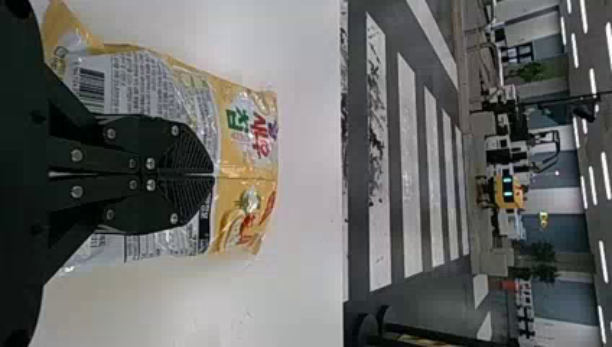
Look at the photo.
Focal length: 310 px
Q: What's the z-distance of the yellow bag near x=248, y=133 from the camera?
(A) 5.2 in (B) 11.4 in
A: B
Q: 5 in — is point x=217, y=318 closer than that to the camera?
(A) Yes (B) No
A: B
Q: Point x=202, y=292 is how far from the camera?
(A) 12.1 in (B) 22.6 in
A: A
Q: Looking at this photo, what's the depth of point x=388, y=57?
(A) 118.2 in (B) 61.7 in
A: A
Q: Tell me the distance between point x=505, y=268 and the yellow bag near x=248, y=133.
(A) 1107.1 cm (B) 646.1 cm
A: B
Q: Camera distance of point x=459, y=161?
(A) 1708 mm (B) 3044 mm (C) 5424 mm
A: C
